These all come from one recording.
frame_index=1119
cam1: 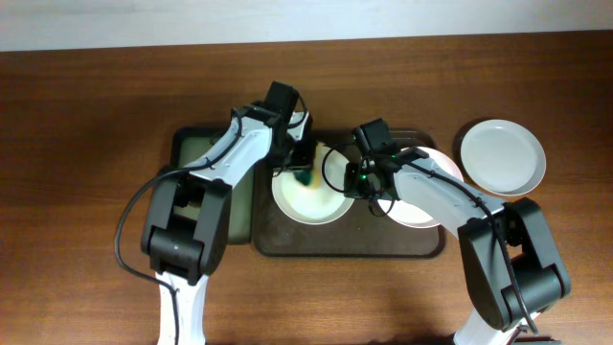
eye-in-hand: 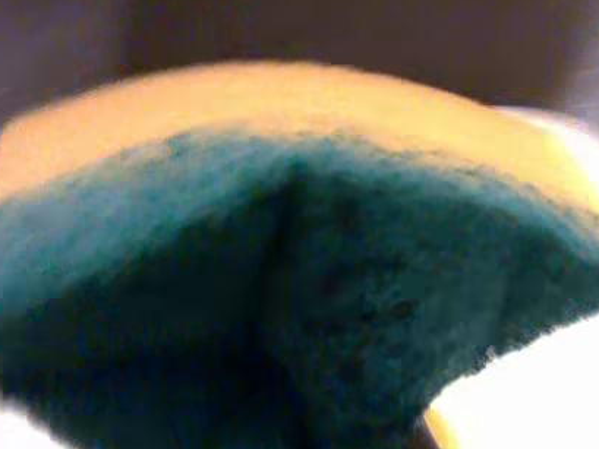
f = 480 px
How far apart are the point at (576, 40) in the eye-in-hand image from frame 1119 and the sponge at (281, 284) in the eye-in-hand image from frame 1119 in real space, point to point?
9.7 cm
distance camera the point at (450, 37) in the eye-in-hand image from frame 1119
9.8 cm
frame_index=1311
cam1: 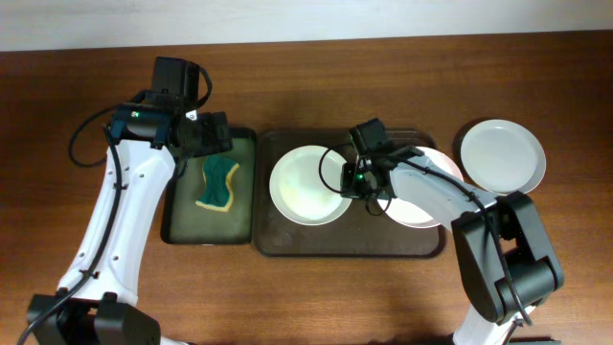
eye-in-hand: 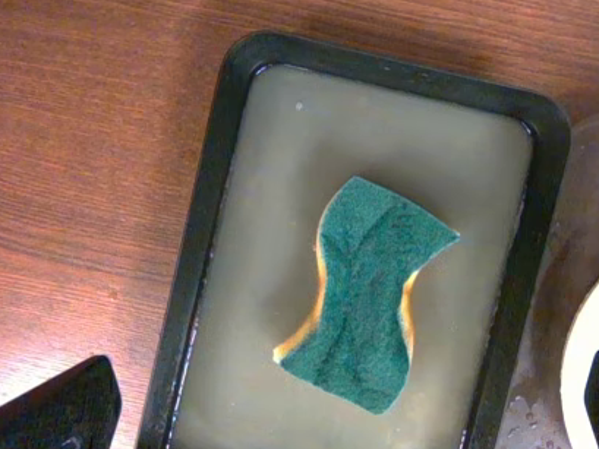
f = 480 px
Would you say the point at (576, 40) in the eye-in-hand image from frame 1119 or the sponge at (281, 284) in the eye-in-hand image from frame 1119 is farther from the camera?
The point at (576, 40) in the eye-in-hand image from frame 1119
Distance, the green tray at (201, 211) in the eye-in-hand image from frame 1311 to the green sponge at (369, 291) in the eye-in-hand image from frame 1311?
10.6 cm
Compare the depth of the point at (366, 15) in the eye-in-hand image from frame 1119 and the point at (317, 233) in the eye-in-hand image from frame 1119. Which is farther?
The point at (366, 15) in the eye-in-hand image from frame 1119
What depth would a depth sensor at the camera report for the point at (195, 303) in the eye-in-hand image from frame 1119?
7.6 cm
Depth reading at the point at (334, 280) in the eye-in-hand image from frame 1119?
7.1 cm
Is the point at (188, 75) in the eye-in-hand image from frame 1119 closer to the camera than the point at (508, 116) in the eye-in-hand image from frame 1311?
Yes
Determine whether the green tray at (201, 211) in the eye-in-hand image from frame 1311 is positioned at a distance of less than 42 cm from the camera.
Yes
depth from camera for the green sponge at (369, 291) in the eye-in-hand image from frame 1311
25.9 cm
